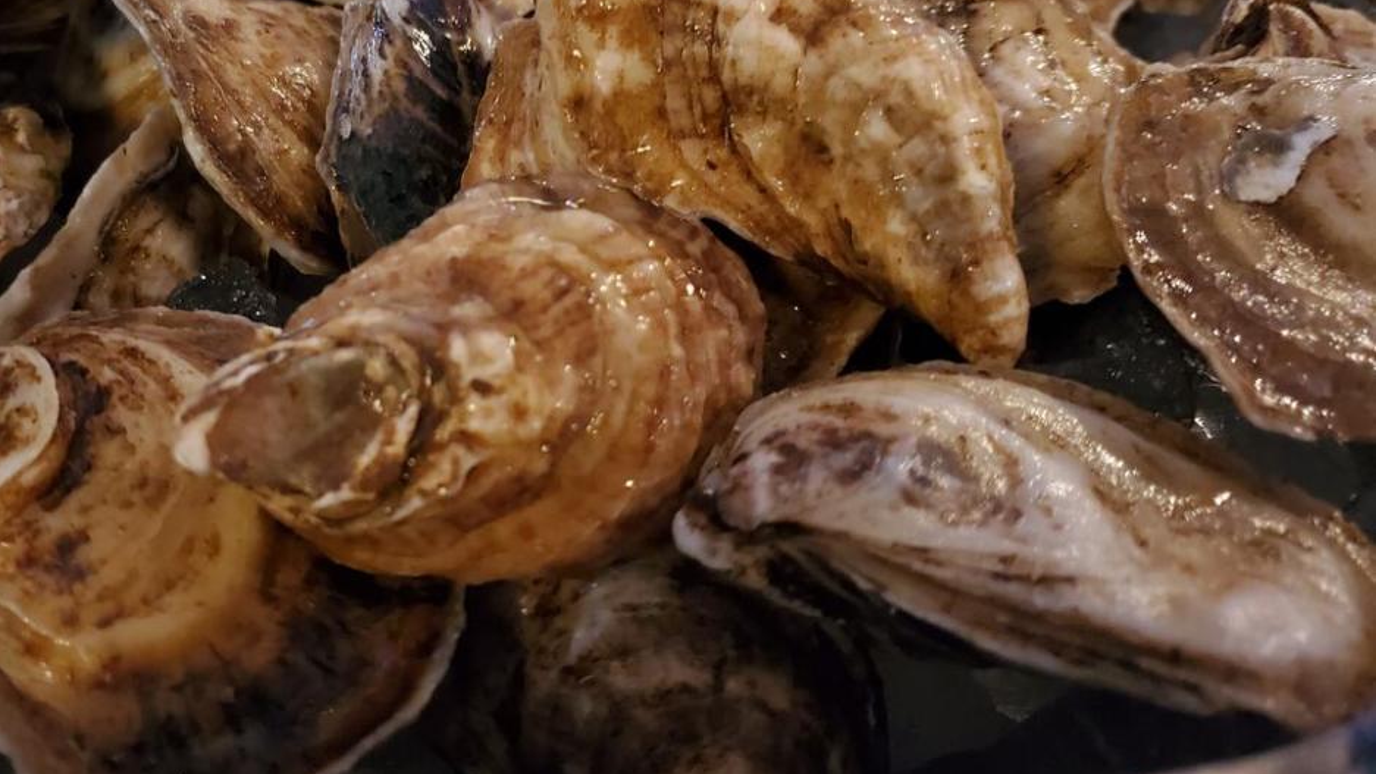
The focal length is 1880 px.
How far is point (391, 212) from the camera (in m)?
0.30
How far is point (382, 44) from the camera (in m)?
0.31
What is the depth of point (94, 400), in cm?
26.9
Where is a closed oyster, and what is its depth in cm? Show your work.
Pixel: (494, 387)
Edge pixels: (182, 463), (757, 304)
Size in the image = √((757 - 182)² + (463 - 304)²) = 597 px
True size ≈ 7.8 cm
Depth = focal length × true size / size in the image = 1880 × 7.8 / 597 = 24.6 cm
